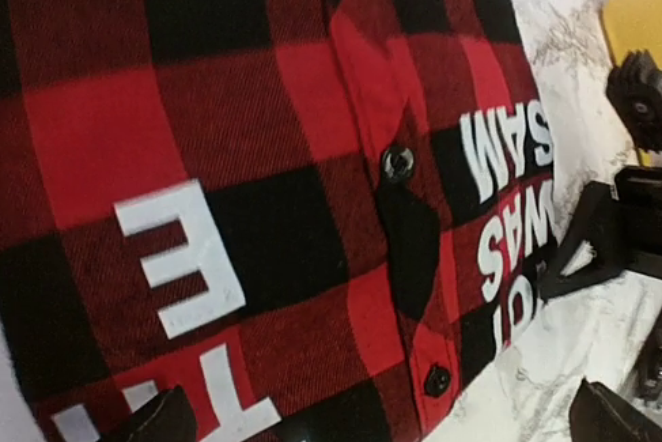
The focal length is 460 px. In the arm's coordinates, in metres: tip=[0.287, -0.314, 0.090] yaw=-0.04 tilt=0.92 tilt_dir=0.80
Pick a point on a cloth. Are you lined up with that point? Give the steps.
Cloth: at (253, 140)
Going straight down, the gripper lands at: (287, 383)
Offset right in the picture ≈ -0.014 m
Offset up in the picture ≈ 0.071 m
Picture right, in the arm's axes = (cos(yaw), sin(yaw)) = (cos(-0.04), sin(-0.04)) = (0.999, -0.040)
Picture up, in the arm's axes = (-sin(yaw), cos(yaw)) = (0.040, 0.999)
Move = offset right × picture right + offset up × picture up = -0.014 × (0.999, -0.040) + 0.071 × (0.040, 0.999) = (-0.011, 0.071) m
Goal = tip + move = (0.287, -0.314) + (-0.011, 0.071) = (0.276, -0.243) m
Length of the move = √((-0.011)² + 0.071²) = 0.072 m
Lined up (within 0.02 m)? 0.072 ≥ 0.02, so no
